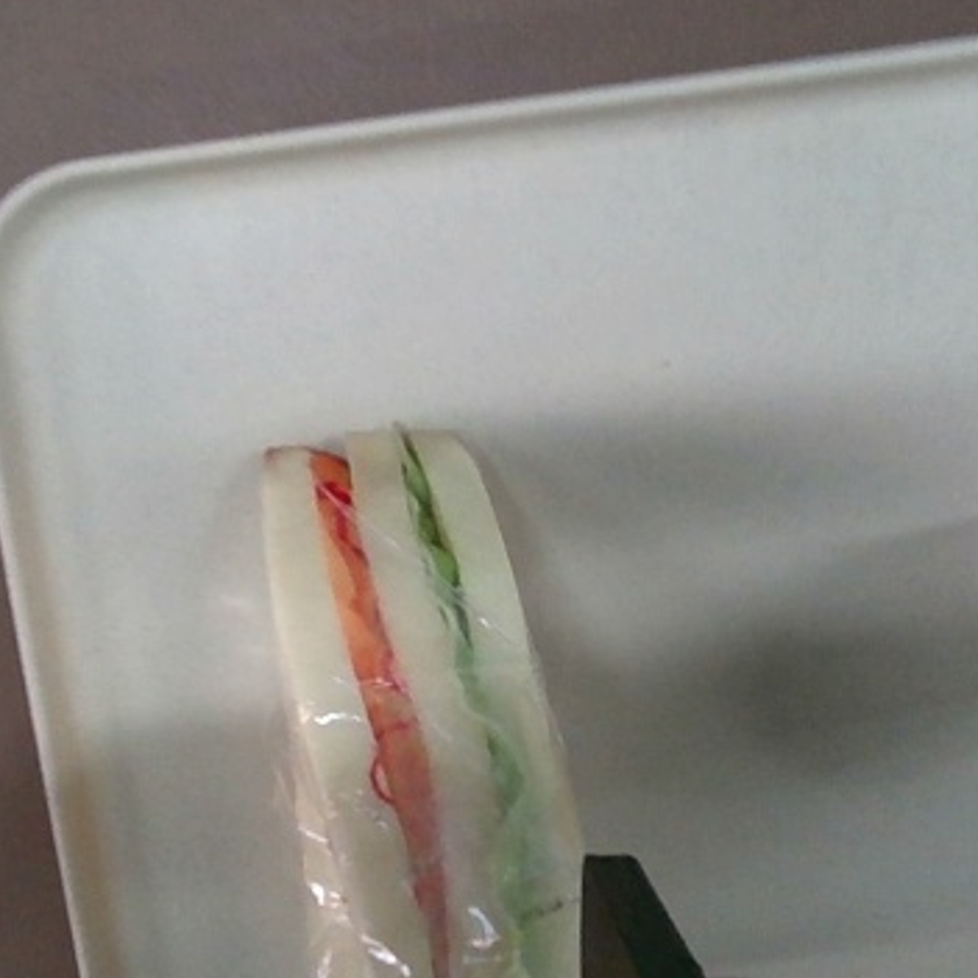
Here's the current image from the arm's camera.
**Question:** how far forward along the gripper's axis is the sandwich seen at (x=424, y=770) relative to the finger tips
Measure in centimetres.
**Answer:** 2.7 cm.

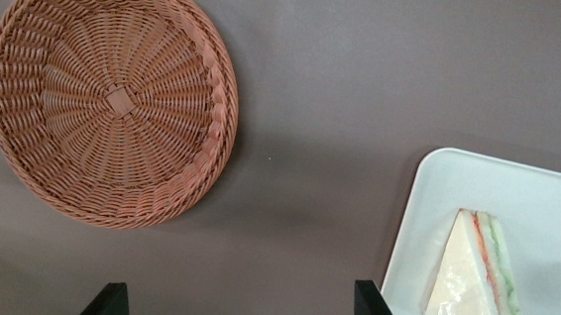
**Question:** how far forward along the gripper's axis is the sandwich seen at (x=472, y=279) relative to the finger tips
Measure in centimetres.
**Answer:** 23.6 cm.

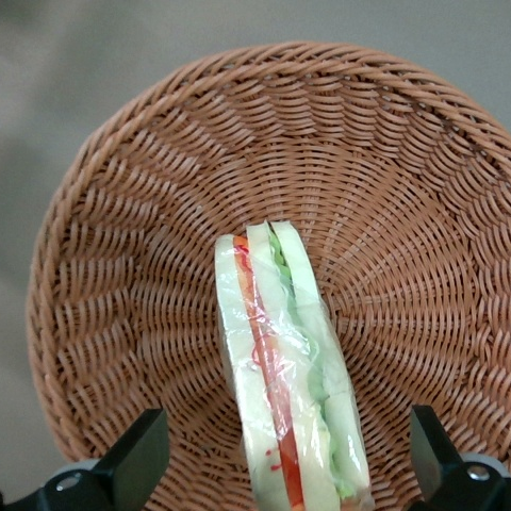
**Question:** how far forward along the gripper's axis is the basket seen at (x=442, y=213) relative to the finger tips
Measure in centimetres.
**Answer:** 10.4 cm.

